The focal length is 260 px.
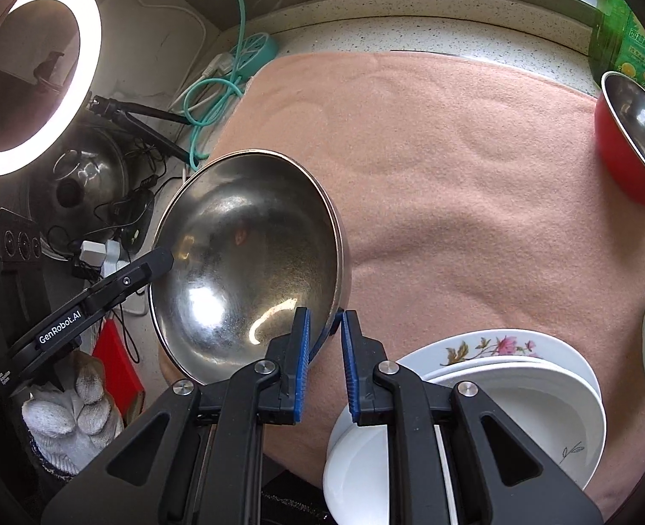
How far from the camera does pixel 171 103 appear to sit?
376mm

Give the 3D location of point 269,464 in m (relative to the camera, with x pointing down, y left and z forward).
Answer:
(0.215, 0.055, 0.215)

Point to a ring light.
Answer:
[36,66]

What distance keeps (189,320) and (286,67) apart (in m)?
0.304

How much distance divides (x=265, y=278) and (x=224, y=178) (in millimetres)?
71

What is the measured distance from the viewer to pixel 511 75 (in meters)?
0.146

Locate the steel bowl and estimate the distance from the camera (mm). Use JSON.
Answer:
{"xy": [249, 253], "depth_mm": 168}

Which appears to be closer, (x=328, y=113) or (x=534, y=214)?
(x=534, y=214)

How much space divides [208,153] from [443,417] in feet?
1.348

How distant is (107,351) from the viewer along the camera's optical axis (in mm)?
402

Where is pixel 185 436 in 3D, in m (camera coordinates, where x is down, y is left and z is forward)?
(0.045, 0.035, 0.049)

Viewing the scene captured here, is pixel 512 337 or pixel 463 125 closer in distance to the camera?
pixel 512 337

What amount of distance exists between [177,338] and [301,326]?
0.359 ft

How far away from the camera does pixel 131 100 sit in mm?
312

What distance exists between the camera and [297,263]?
15.1 cm

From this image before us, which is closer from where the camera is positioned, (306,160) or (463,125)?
(463,125)

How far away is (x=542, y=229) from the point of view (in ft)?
0.430

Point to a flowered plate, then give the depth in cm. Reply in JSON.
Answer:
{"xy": [491, 347], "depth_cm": 12.1}

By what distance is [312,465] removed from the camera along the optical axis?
18.5cm

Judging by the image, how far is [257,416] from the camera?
61 mm
